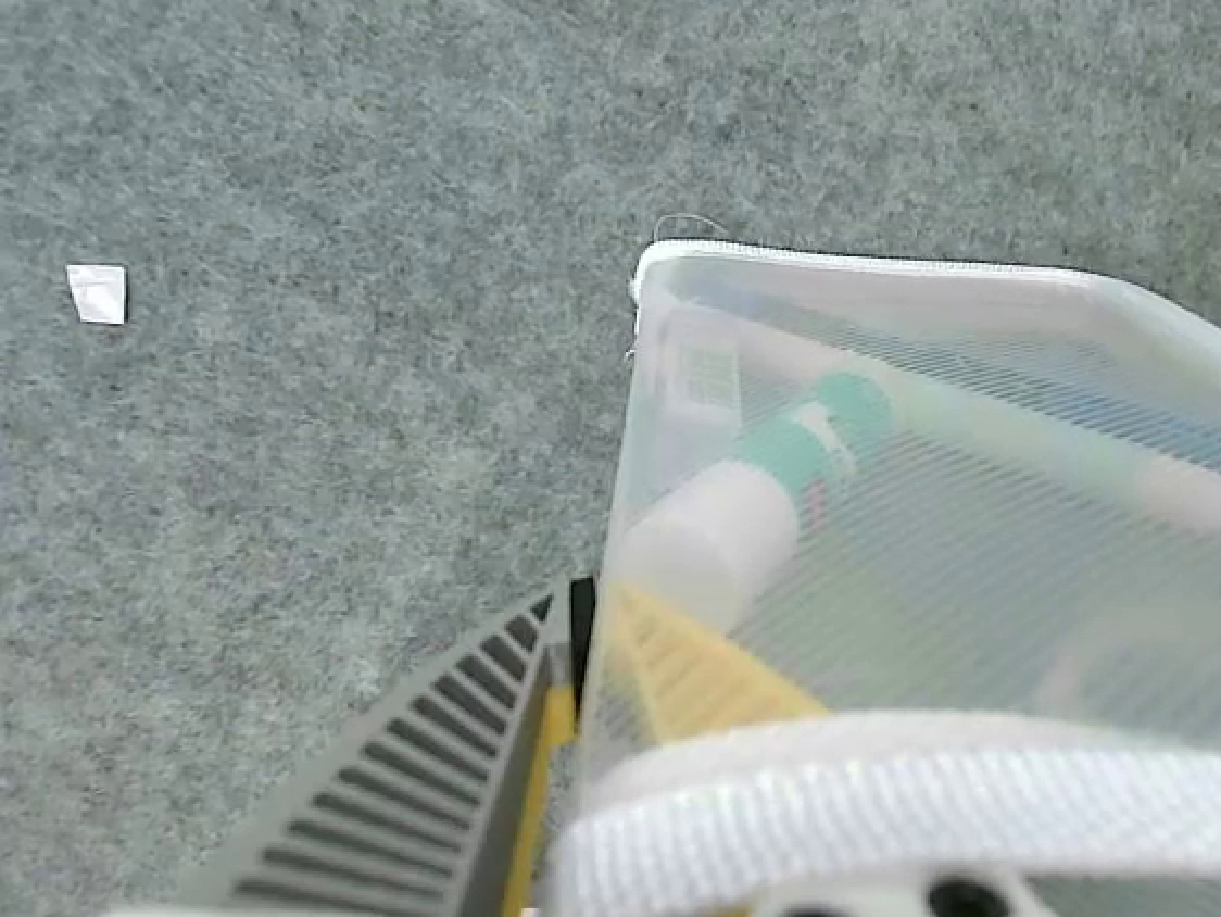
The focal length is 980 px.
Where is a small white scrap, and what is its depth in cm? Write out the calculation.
Position in the image: (96, 290)
Edges: (96, 264), (96, 322)
Size in pixels = 322 - 264 = 58 px
Actual size ~ 1.4 cm
Depth = focal length * actual size / size in pixels = 980 * 1.4 / 58 = 23.7 cm
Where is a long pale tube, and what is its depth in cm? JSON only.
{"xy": [1041, 455], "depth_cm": 20.3}
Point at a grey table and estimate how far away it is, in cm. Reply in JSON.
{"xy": [324, 161], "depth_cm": 25.0}
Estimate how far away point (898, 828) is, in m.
0.06
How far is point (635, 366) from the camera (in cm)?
23.7
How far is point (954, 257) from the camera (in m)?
0.26
